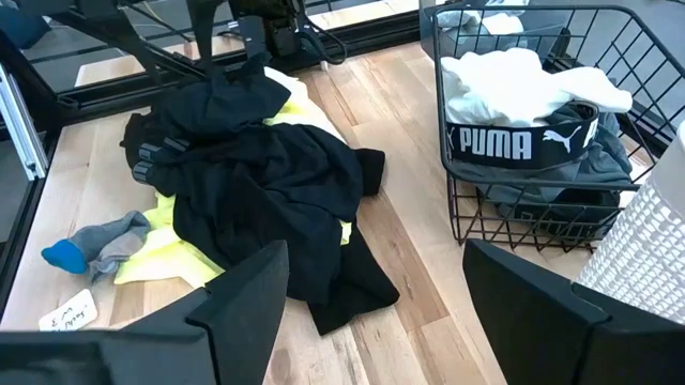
Prompt: if the hand moves 180 mm straight ahead, does it still fall short of the black cloth at <264, 182>
Reply YES or NO.
Response: YES

Prompt: The white cloth at <503, 92> sits on which side of the fingers, left or right? Use a full sentence.
Response: Horizontally, the white cloth at <503, 92> is offset from the gripper to the right.

Prompt: gripper pushed 400 mm where it points... still short of the white cloth at <503, 92>? Reply YES or NO.
Response: NO

Prompt: Estimate the left/right move needed to align the gripper with the black cloth at <264, 182>. Use a full sentence.
Response: The lateral move that lines the hand up with the black cloth at <264, 182> is 92 mm left.

